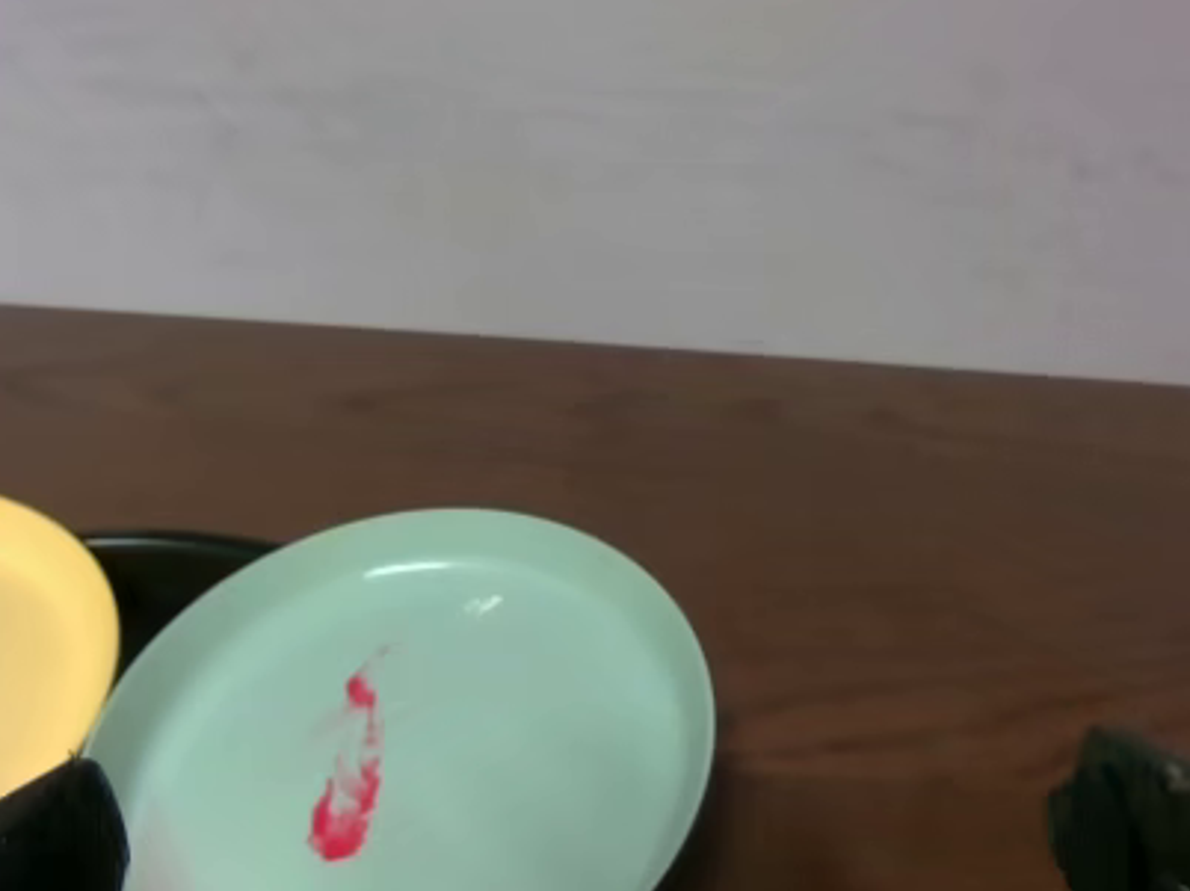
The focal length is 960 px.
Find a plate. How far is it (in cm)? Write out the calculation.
Position in the image: (401, 744)
Endpoints: (96, 759), (708, 759)
Apparent size = 708 - 96 = 612 px
Real size ~ 17.4 cm
Depth = focal length * real size / apparent size = 960 * 17.4 / 612 = 27.3 cm
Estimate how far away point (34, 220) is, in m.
0.611
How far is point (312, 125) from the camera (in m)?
0.572
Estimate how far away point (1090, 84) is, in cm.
53.5
